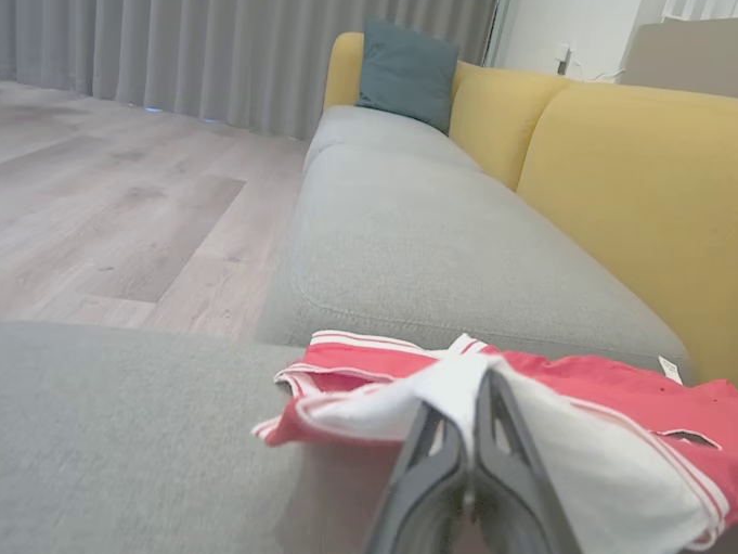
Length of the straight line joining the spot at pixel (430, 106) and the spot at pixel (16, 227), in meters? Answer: About 1.811 meters apart.
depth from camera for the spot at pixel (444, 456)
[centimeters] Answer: It's roughly 7.7 centimeters from the lens.
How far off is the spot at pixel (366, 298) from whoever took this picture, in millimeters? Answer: Its depth is about 610 millimeters.
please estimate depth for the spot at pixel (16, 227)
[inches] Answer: Its depth is about 59.9 inches.
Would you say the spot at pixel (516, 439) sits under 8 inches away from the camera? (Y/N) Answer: Y.
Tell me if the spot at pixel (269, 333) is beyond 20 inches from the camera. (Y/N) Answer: Y.
